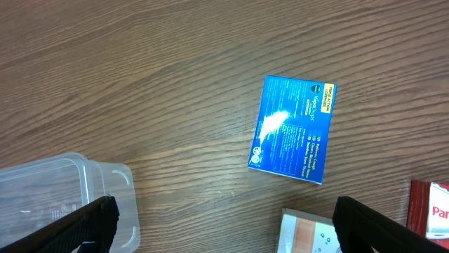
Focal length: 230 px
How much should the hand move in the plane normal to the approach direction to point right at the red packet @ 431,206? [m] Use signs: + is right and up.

[+0.204, -0.093]

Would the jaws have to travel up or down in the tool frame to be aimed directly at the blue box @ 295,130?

down

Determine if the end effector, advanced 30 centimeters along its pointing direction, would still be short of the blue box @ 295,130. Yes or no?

no

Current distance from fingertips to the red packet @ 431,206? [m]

0.244

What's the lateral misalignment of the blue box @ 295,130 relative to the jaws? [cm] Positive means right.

+8.1

